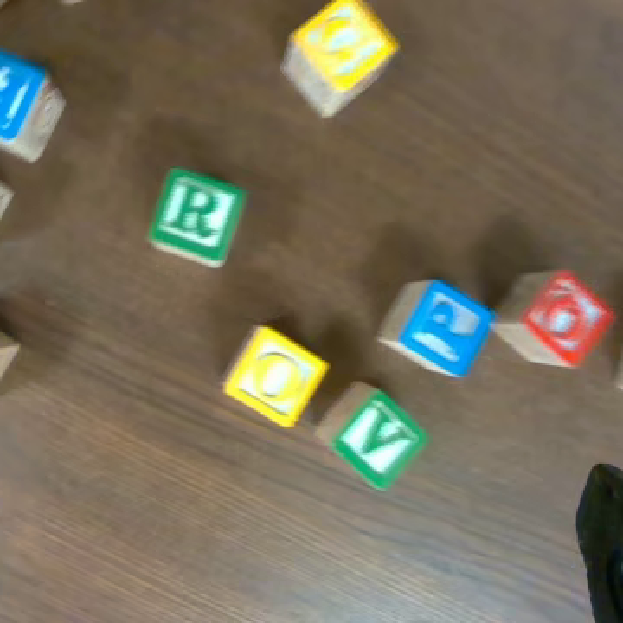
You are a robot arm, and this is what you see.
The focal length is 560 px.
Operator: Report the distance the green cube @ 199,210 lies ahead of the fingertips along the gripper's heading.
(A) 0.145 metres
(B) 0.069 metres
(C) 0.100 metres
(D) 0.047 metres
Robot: A
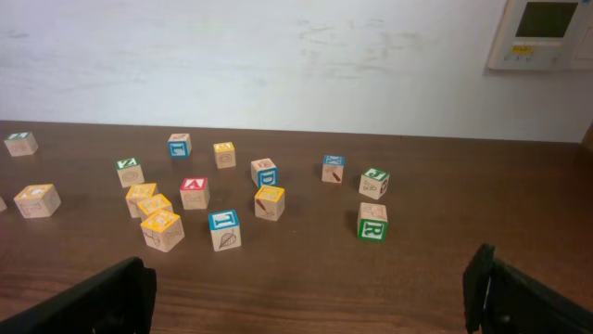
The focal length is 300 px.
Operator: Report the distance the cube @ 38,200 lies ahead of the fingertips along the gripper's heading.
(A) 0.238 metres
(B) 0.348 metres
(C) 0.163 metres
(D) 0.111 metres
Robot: A
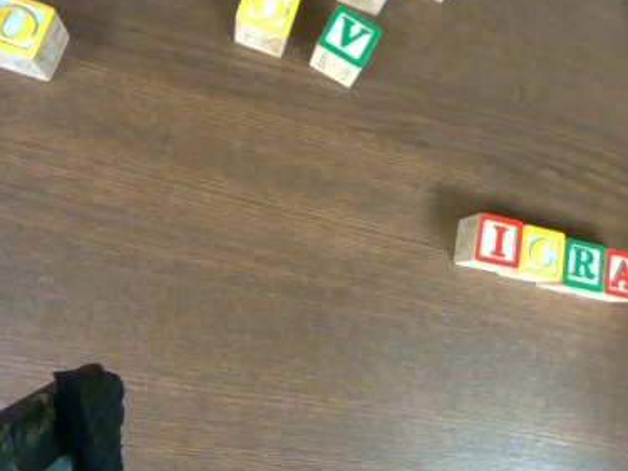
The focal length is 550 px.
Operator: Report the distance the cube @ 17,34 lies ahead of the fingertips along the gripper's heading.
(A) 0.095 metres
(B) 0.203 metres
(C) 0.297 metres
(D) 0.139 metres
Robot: B
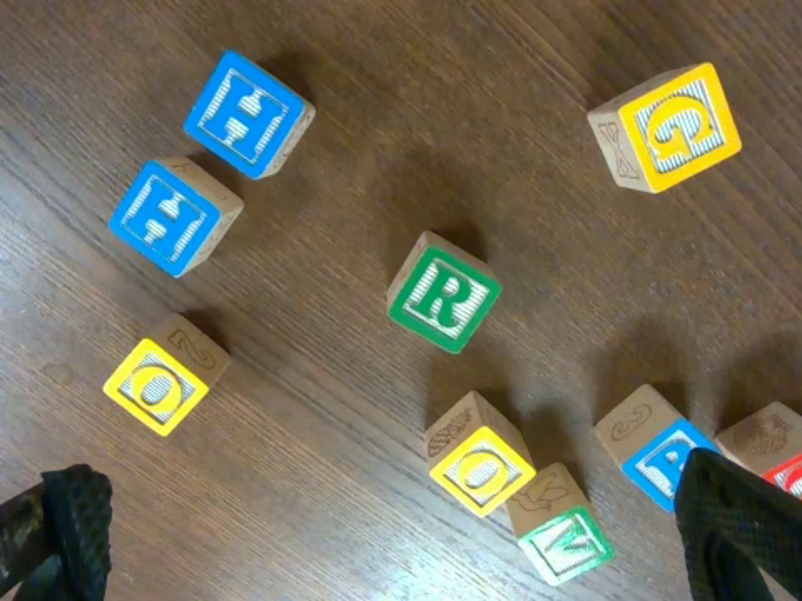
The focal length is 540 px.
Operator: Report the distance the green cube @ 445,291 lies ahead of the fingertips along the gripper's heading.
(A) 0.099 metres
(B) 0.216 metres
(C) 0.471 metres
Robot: A
